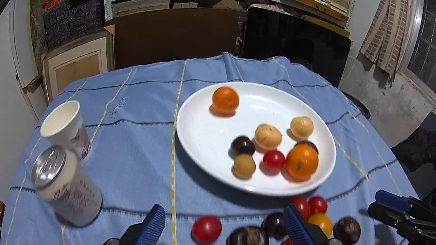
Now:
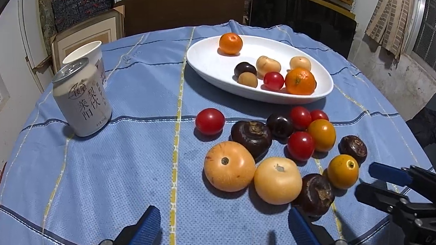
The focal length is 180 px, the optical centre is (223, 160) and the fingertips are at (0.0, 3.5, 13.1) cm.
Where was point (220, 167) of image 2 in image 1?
out of view
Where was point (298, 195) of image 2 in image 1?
out of view
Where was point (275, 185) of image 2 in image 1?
out of view
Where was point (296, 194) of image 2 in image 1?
out of view
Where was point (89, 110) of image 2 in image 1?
[78, 209]
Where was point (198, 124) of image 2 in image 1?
[195, 235]
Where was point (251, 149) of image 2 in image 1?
out of view
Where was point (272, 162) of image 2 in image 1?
out of view
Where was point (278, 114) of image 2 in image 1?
[276, 214]
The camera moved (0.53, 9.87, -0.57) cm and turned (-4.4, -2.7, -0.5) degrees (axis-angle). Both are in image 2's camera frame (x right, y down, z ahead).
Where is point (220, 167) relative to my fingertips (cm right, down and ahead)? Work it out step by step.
Match in image 1: out of view, so can't triangulate
Depth by eye ≈ 14.3 cm
Right of the camera = (x − centre x) × depth / focal length = (220 − 223) × 14.3 / 180 = -0.2 cm
Down from the camera = (y − centre y) × depth / focal length = (167 − 160) × 14.3 / 180 = 0.6 cm
Offset = (right, down, depth) − fingertips = (-0.2, 0.6, 14.3) − (0.0, 3.5, 13.1) = (-0.2, -2.9, 1.2) cm
Is that point where the fingertips would close? no
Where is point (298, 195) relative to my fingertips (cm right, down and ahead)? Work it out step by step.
Match in image 1: out of view, so can't triangulate
Depth by eye ≈ 14.4 cm
Right of the camera ≈ 6.5 cm
Down from the camera ≈ 3.0 cm
Offset = (right, down, depth) − fingertips = (6.5, 3.0, 14.4) − (0.0, 3.5, 13.1) = (6.5, -0.5, 1.3) cm
Is that point where the fingertips would close? no
